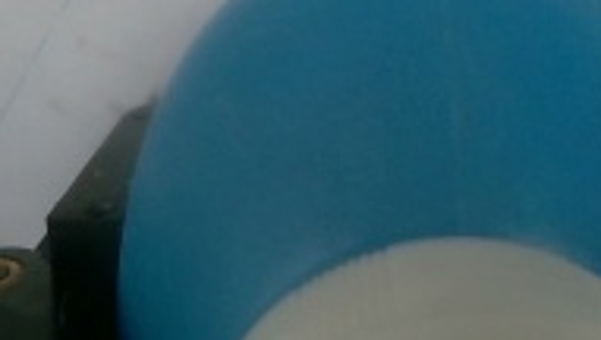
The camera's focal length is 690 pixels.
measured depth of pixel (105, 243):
83 mm
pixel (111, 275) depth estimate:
83 mm
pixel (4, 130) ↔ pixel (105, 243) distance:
155 mm
